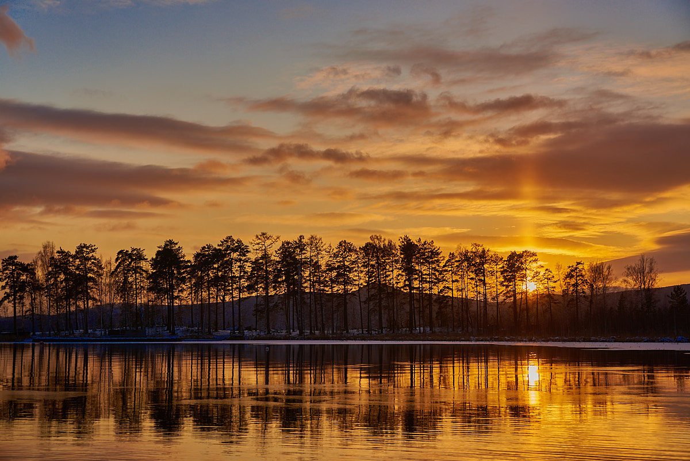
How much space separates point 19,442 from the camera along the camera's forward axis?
19438mm

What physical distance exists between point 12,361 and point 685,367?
2156 inches

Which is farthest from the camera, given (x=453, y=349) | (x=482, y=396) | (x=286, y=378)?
(x=453, y=349)

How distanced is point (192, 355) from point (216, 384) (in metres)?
30.0

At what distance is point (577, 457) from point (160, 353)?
192 feet

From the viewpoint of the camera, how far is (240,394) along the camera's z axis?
100ft

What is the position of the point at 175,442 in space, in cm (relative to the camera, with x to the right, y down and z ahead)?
(-518, 647, 1961)

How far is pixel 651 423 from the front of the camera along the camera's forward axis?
22375 millimetres

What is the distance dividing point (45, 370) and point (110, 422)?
86.7 ft

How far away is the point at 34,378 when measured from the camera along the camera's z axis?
39281 millimetres

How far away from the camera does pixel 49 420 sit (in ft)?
76.8

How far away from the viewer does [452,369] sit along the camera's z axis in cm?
4444

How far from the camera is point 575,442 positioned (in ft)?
63.8

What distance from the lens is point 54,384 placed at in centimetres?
3584

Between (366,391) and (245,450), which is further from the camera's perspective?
(366,391)

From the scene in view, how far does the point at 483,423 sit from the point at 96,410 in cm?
1522

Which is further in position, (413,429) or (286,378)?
(286,378)

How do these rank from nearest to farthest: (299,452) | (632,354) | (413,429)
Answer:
(299,452), (413,429), (632,354)

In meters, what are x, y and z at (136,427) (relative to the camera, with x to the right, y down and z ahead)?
(-7.18, 6.77, 22.16)

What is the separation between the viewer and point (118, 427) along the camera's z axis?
22.2m

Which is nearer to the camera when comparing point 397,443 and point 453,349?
point 397,443

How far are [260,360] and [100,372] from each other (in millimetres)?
14824

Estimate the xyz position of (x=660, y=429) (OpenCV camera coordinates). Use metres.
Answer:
(10.41, 6.55, 21.19)
